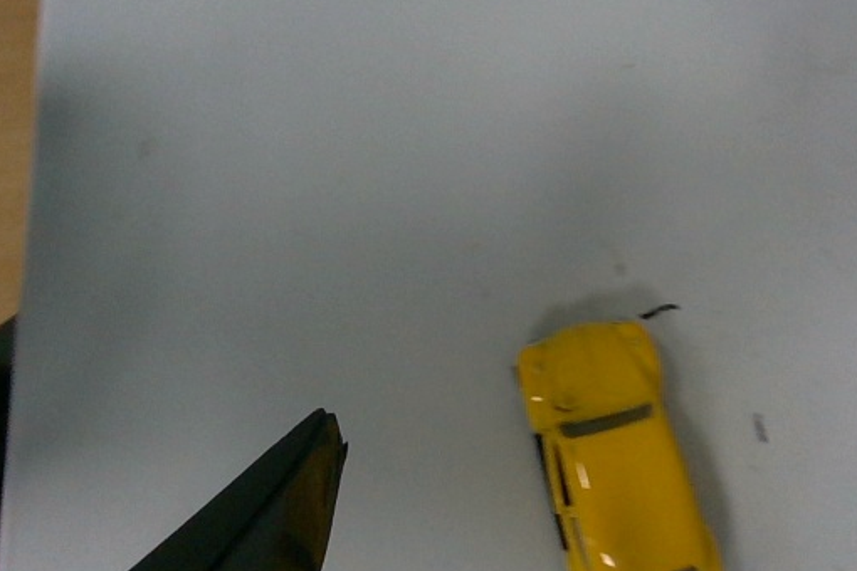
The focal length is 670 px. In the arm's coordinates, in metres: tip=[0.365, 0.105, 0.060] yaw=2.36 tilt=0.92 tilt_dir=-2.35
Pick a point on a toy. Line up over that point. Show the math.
Toy: at (615, 484)
Going straight down, the gripper lands at: (550, 480)
Error right in the image: about 0.019 m
Error up in the image: about -0.002 m
Image right, in the arm's axes = (cos(yaw), sin(yaw)) = (cos(2.36), sin(2.36)) = (-0.710, 0.704)
Image up, in the arm's axes = (-sin(yaw), cos(yaw)) = (-0.704, -0.710)
Move = error right * image right + error up * image up = 0.019 * (-0.710, 0.704) + (-0.002) * (-0.704, -0.710) = (-0.012, 0.015) m
New position = tip + move = (0.365, 0.105) + (-0.012, 0.015) = (0.353, 0.120) m
Distance to move = sqrt((-0.012)^2 + 0.015^2) = 0.019 m
Lined up before moving (within 0.02 m)? 0.019 < 0.02, so yes
